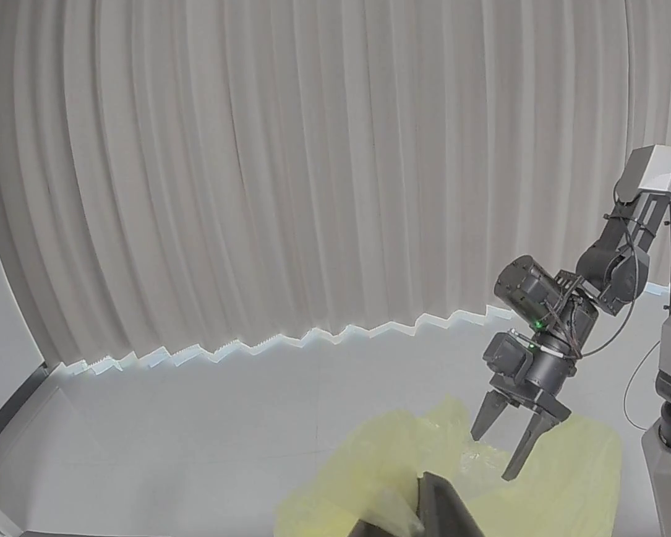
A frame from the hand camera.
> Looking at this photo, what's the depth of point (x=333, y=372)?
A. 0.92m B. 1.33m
B. 1.33m
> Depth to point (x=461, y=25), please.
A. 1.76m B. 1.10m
B. 1.10m
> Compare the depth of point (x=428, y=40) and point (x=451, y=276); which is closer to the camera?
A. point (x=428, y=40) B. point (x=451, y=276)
A. point (x=428, y=40)
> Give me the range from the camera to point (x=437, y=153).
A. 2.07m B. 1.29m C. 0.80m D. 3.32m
B. 1.29m
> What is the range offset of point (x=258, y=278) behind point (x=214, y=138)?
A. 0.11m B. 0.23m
B. 0.23m
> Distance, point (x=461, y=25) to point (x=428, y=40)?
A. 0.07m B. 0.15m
B. 0.15m
